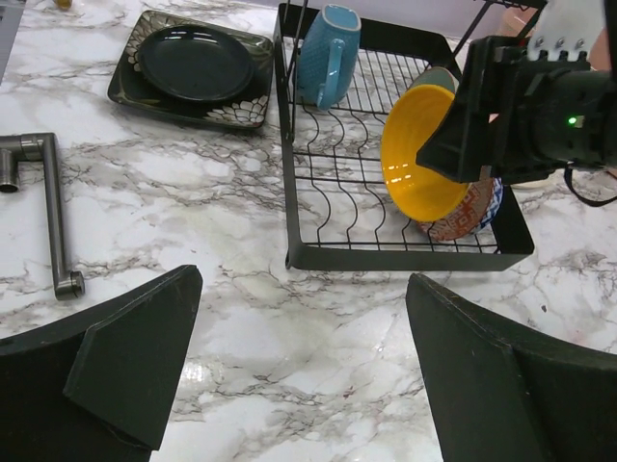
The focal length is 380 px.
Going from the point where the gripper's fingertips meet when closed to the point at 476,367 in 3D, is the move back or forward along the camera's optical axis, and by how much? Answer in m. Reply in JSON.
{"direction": "back", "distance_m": 0.064}

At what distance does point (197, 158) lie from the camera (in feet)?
1.53

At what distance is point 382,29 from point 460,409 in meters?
0.63

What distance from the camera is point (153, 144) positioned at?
460mm

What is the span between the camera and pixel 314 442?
1.138 feet

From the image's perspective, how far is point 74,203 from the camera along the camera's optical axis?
400 millimetres

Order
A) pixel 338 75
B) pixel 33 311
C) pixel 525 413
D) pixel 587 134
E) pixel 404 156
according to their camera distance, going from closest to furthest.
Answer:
pixel 525 413 → pixel 587 134 → pixel 33 311 → pixel 404 156 → pixel 338 75

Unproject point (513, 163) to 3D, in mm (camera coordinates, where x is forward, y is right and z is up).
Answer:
(267, 144, 52)

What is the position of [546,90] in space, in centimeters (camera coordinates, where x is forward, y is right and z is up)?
(24.0, 15.1, 9.3)

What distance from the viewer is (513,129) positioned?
0.26m

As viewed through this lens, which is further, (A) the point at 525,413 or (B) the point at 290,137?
(B) the point at 290,137

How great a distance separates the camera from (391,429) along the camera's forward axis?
1.208 ft

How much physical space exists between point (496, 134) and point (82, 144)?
0.43 meters

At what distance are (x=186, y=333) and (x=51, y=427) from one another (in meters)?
0.07

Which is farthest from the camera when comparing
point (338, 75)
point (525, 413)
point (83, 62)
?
point (83, 62)

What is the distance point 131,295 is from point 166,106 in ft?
1.39

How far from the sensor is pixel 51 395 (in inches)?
2.76

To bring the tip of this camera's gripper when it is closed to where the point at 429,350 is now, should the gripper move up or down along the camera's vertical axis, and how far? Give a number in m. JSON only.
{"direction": "down", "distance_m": 0.018}

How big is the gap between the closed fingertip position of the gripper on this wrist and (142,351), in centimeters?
6.1

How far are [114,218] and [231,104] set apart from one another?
0.22 metres

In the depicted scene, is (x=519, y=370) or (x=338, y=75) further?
(x=338, y=75)

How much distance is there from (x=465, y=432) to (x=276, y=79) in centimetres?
51.8

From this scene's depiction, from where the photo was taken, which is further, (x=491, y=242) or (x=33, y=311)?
(x=491, y=242)

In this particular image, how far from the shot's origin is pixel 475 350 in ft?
0.28

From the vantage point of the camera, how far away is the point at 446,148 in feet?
1.02

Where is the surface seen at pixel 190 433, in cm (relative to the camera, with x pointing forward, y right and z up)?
(32.6, -10.5, -17.3)

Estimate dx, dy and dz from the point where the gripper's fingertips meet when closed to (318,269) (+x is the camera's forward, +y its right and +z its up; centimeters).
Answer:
(24.9, 1.4, -1.6)
